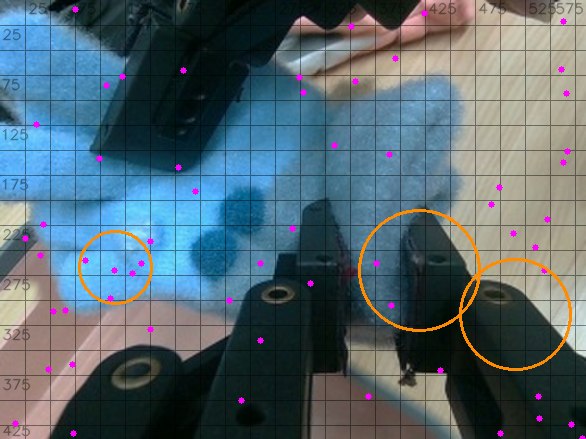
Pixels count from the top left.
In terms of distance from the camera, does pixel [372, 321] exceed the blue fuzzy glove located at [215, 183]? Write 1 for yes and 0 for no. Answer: 0
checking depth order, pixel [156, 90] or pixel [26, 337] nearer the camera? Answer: Pixel [156, 90].
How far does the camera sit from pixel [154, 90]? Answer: 94 mm.
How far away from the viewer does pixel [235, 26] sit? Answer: 81 mm.
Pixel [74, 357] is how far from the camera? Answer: 288 mm.
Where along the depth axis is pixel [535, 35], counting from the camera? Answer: 301 mm.
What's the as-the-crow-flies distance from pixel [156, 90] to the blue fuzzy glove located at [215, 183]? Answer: 31 mm.
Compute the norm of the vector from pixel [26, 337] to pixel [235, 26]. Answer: 260 mm.
